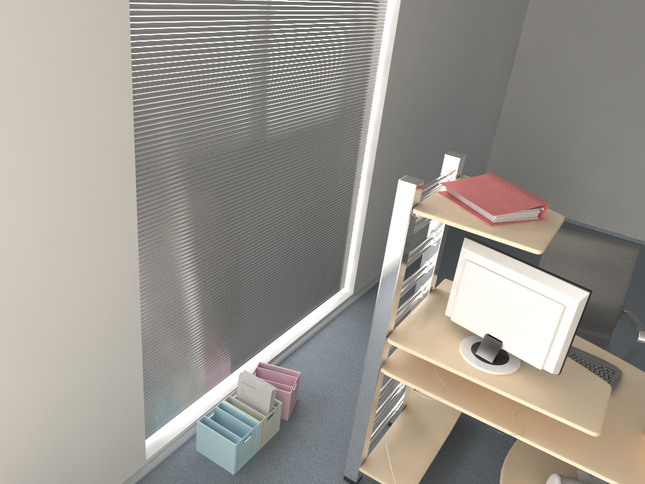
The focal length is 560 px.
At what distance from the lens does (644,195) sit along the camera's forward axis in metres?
5.72

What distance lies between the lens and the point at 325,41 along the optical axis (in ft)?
9.49

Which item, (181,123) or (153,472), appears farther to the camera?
(153,472)

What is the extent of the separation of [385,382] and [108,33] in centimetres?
249

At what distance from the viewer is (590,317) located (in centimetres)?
318

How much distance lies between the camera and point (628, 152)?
223 inches

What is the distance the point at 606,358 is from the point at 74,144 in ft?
8.03

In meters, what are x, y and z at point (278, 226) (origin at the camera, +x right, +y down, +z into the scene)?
(-0.25, -0.09, 3.09)

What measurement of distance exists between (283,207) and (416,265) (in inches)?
82.1

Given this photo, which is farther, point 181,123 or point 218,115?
point 218,115

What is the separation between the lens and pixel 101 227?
195 cm

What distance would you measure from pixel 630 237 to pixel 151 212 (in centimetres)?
539

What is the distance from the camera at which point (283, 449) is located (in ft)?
9.38

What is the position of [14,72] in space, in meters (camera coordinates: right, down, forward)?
(-0.84, -0.46, 1.52)

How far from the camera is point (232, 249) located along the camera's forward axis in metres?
2.80

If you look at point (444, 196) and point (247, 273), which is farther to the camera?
point (247, 273)

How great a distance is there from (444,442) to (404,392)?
31 cm

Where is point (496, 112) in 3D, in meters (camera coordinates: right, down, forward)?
(1.87, -1.40, 6.03)

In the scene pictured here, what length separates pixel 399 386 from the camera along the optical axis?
2.92 metres

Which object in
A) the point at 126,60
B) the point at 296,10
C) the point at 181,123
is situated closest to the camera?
the point at 126,60

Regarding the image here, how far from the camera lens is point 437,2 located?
376 cm

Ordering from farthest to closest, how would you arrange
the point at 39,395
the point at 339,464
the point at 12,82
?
the point at 339,464, the point at 39,395, the point at 12,82

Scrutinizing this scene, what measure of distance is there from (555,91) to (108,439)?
5.41 meters
